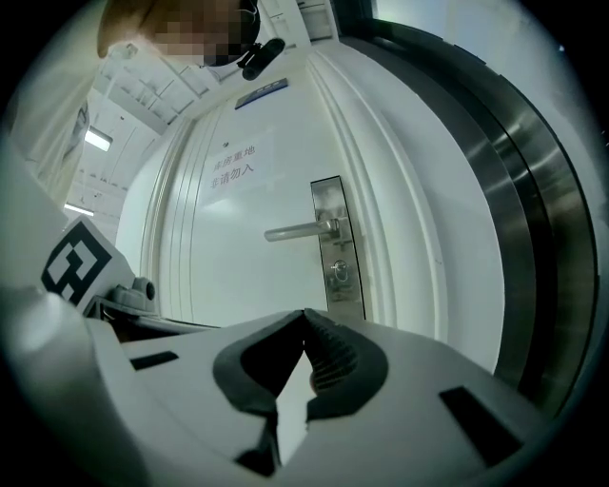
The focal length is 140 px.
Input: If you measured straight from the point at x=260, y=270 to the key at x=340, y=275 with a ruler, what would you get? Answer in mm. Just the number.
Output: 176
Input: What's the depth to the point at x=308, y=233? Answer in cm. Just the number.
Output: 24.2
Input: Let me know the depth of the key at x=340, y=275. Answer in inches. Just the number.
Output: 10.1
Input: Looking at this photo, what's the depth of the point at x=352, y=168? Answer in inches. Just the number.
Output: 10.4
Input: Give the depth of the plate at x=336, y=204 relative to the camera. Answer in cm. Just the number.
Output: 28.6
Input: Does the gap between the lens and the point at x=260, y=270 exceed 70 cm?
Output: no
